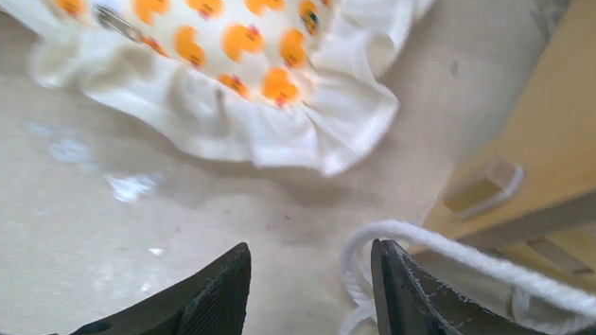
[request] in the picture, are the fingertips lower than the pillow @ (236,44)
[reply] Yes.
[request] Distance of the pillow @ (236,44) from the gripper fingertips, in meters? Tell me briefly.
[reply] Around 0.089 m, I'd say.
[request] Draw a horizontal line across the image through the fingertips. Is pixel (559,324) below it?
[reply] Yes.
